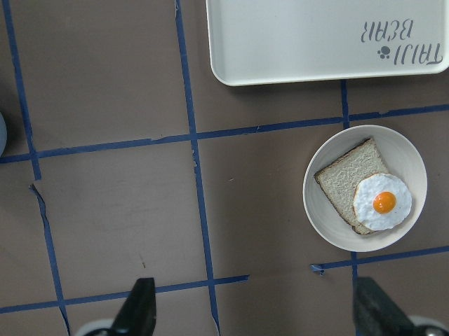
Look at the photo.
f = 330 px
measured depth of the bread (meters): 0.504
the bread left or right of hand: right
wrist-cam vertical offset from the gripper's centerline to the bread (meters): up by 0.004
